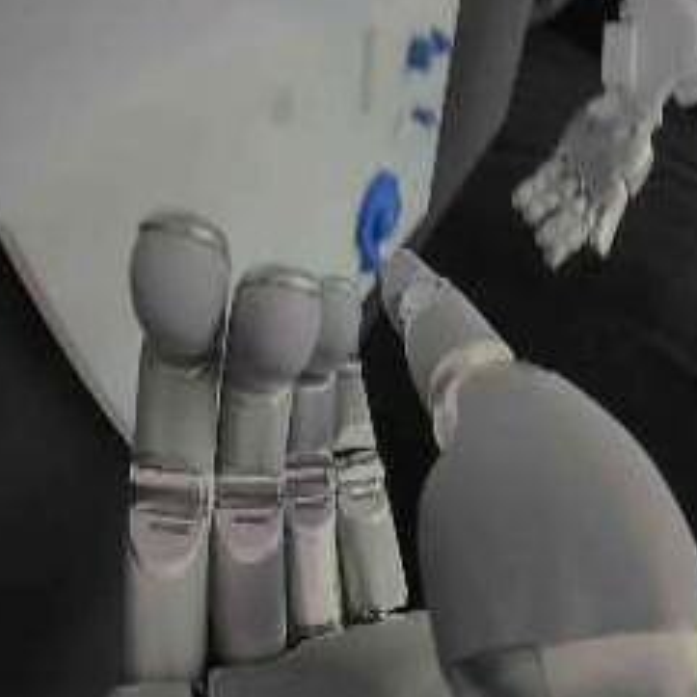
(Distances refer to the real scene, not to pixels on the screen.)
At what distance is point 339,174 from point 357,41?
0.233ft

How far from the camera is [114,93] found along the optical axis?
108 mm

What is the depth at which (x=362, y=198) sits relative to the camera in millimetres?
299

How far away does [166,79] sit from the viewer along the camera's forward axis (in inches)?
4.78

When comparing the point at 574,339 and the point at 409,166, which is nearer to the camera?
the point at 409,166

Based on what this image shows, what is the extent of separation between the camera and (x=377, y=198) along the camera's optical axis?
0.304 m

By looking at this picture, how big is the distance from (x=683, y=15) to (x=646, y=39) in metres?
0.041

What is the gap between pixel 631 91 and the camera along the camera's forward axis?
0.269 metres

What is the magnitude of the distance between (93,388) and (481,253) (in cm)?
107.2

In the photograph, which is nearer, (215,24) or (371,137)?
(215,24)

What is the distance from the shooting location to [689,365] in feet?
2.965

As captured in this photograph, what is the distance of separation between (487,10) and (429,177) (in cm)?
19.3

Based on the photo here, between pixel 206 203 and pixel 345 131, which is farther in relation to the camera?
pixel 345 131

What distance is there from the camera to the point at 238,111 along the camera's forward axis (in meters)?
0.157

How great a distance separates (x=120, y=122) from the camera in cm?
11.4

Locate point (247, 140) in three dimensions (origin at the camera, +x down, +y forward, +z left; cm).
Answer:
(-7.6, 16.8, 4.7)

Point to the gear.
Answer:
(377, 221)

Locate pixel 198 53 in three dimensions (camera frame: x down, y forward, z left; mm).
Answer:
(-88, 128, 58)
